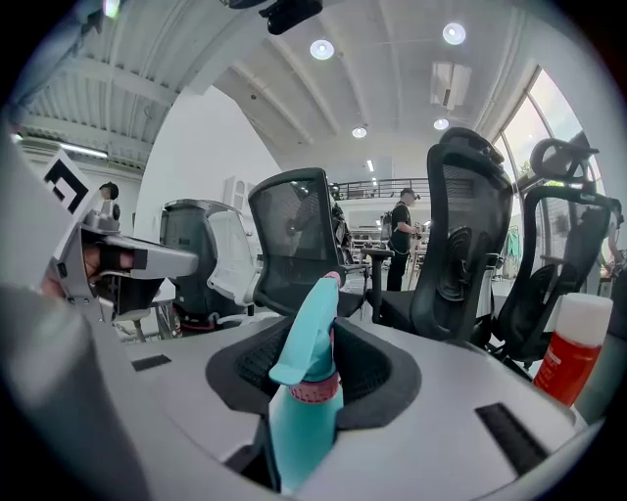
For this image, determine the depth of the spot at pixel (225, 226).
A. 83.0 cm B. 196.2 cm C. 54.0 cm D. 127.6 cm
A. 83.0 cm
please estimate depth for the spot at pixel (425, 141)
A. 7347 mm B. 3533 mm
B. 3533 mm
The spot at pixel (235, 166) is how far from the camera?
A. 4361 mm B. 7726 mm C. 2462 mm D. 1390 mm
C. 2462 mm
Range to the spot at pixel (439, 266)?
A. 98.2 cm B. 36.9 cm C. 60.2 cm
B. 36.9 cm
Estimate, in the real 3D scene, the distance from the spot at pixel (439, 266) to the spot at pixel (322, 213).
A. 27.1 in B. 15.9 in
B. 15.9 in
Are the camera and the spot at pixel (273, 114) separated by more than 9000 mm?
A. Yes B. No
B. No
